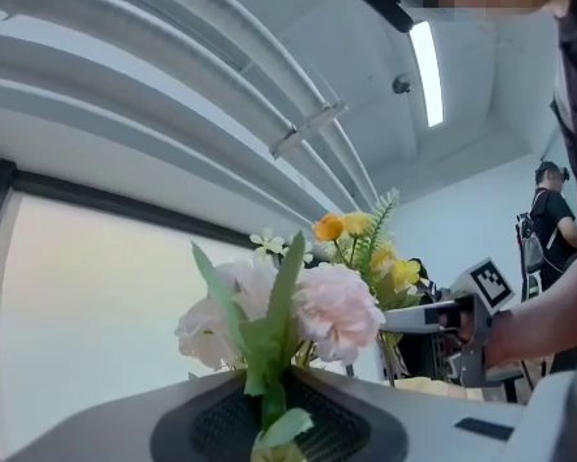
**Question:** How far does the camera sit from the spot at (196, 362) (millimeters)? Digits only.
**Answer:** 699

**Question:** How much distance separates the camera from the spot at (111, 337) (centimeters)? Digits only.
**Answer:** 48.3

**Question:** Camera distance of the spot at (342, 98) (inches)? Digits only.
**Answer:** 78.1

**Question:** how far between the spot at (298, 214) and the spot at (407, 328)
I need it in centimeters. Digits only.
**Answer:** 121.5

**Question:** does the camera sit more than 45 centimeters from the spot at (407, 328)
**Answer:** no

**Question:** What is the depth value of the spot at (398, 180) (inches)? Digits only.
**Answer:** 116.8

